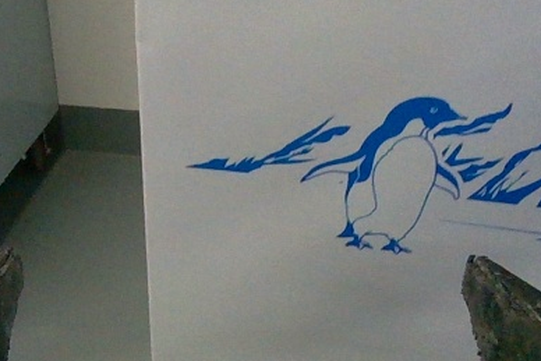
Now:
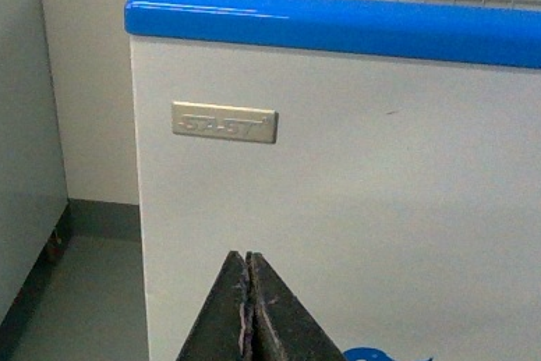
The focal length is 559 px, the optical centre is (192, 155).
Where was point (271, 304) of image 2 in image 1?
on the gripper
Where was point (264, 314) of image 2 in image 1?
on the gripper
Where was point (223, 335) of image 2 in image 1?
on the gripper
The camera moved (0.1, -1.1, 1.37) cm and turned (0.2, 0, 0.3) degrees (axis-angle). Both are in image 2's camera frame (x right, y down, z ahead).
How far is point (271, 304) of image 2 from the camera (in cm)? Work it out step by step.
In image 1: it moves with the camera, so can't triangulate
Estimated depth: about 8.3 cm
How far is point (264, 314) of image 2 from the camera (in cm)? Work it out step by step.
In image 1: it moves with the camera, so can't triangulate
Estimated depth: about 8.1 cm
